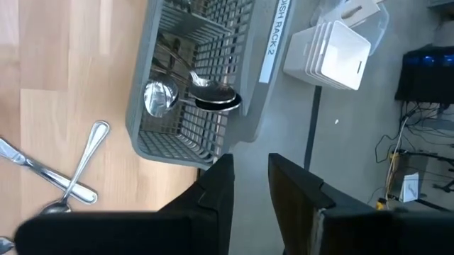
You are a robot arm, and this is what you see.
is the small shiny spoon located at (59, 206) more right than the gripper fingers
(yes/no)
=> no
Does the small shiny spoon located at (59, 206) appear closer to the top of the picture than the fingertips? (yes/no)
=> no
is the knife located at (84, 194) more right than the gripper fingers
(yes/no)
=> no
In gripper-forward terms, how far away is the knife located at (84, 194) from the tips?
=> about 17.6cm
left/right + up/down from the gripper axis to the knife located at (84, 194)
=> 21.5cm to the left, 14.9cm down
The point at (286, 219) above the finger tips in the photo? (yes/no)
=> no
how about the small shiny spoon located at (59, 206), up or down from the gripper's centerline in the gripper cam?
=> down
